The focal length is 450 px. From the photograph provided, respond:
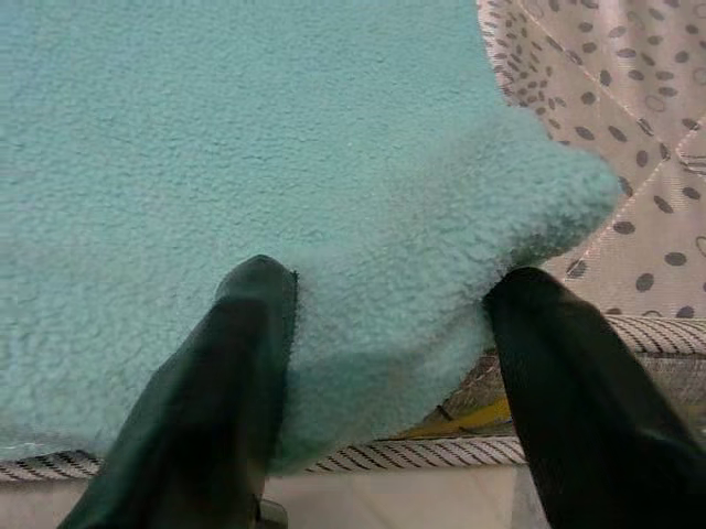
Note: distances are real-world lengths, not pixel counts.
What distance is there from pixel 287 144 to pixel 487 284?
0.232ft

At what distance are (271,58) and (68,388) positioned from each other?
3.77 inches

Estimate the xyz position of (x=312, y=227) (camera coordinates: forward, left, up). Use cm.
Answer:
(11.4, 1.0, 0.8)

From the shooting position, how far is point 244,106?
0.400 ft

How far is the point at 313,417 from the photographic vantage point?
0.083 m

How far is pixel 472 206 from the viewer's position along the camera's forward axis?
7.7 centimetres

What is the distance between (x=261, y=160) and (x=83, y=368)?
2.52 inches

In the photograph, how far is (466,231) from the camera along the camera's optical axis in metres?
0.077

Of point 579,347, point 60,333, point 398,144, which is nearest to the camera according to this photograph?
point 579,347

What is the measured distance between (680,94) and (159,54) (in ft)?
0.606

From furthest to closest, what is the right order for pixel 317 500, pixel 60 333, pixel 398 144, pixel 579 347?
pixel 398 144, pixel 317 500, pixel 60 333, pixel 579 347

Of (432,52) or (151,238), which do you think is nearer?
(151,238)

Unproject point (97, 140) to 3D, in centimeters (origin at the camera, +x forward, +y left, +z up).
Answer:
(10.9, 6.2, 2.9)

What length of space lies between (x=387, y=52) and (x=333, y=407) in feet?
0.341

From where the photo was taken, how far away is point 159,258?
101 mm

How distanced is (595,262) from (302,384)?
0.092 meters

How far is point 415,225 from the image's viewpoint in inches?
3.50

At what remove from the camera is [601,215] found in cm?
7.7

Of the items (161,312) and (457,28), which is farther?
(457,28)

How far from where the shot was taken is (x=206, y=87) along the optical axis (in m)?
0.119

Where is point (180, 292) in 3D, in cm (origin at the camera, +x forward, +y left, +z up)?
(9.8, 3.7, -0.7)

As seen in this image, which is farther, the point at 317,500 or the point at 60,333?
the point at 317,500

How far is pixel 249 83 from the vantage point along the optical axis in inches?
4.86
